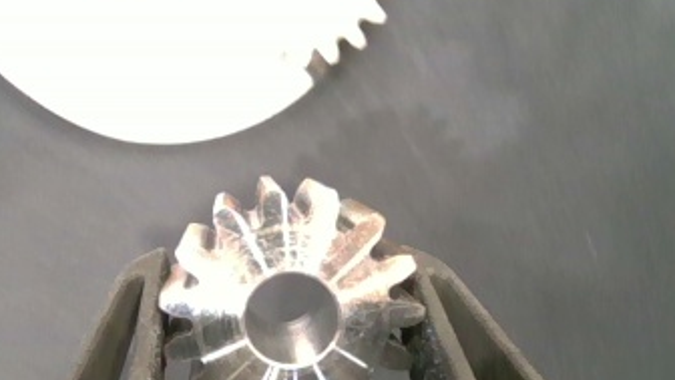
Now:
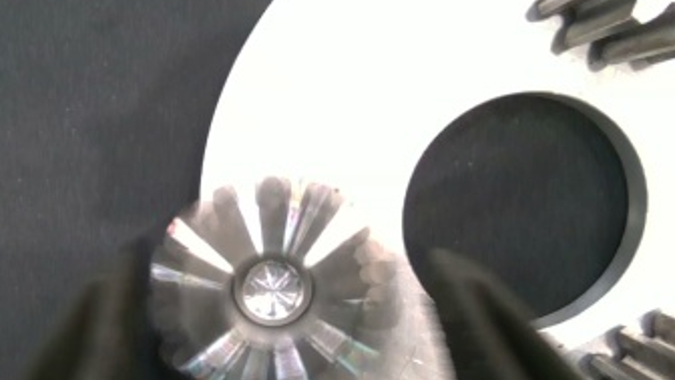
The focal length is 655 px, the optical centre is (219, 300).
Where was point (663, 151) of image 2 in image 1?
out of view
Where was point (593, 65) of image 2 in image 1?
out of view
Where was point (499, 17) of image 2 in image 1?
out of view
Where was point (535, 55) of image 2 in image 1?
out of view
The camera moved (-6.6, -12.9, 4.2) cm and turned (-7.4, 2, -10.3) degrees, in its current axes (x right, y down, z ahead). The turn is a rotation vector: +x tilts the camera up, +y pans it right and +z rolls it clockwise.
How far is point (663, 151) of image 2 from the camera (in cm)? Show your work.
Match in image 1: out of view, so can't triangulate
Depth: about 13.1 cm
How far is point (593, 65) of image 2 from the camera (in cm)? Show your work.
Match in image 1: out of view, so can't triangulate
Depth: about 12.8 cm
